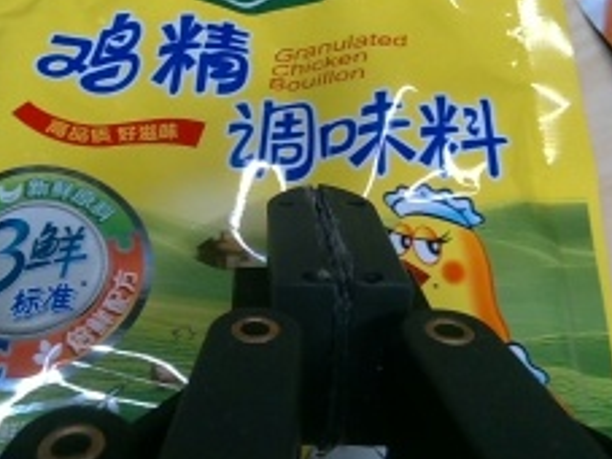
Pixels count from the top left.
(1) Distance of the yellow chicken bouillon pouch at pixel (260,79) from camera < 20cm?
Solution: Yep
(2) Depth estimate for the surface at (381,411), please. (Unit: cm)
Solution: Around 8.2cm
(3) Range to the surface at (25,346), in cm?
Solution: Around 10.3cm
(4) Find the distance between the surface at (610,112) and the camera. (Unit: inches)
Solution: Around 6.1in
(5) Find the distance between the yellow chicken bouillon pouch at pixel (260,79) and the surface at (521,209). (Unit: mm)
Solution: Around 67mm
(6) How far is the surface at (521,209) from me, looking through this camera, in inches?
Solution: Around 5.4in
